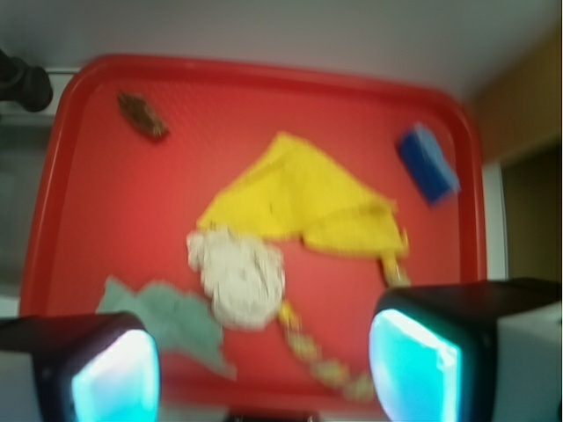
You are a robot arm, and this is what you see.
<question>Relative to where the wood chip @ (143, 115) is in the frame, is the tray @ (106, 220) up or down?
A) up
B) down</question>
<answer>B) down</answer>
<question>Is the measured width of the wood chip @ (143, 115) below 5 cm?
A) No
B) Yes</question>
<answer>B) Yes</answer>
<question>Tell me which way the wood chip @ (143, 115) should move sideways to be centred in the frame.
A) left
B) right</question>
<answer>B) right</answer>
